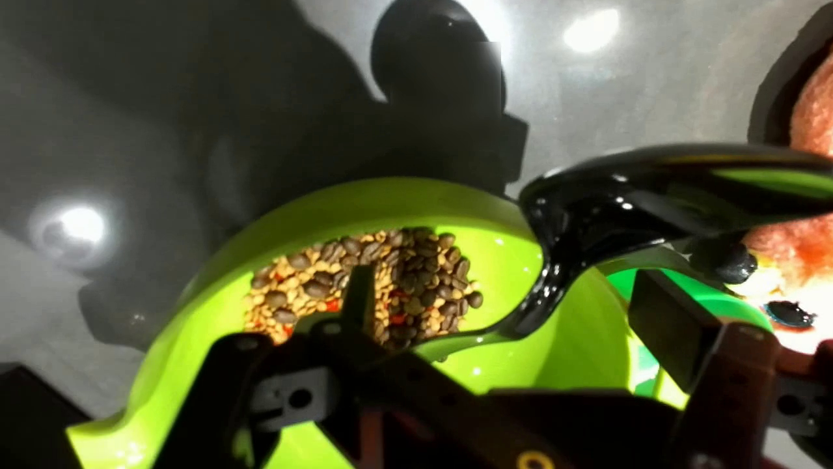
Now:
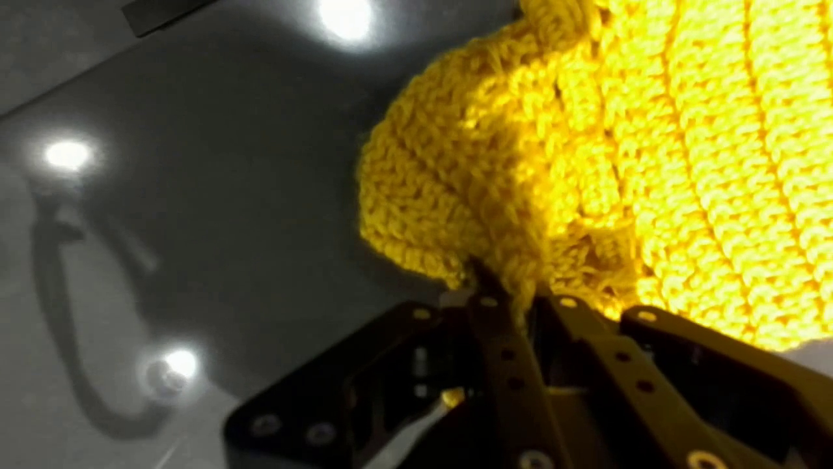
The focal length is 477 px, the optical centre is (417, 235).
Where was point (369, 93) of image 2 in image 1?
out of view
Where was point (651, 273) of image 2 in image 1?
out of view
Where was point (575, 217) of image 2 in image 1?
out of view
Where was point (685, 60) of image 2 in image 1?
out of view
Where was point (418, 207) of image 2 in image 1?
out of view
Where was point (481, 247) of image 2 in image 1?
moved
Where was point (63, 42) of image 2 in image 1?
out of view
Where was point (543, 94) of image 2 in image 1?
out of view
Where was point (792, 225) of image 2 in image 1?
out of view
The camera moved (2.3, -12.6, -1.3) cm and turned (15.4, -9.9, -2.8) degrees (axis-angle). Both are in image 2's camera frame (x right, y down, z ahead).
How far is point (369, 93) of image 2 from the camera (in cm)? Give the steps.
Match in image 1: out of view, so can't triangulate
Depth by eye ≈ 18.2 cm
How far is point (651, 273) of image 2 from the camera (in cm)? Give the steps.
Match in image 1: out of view, so can't triangulate
Depth by eye ≈ 16.7 cm
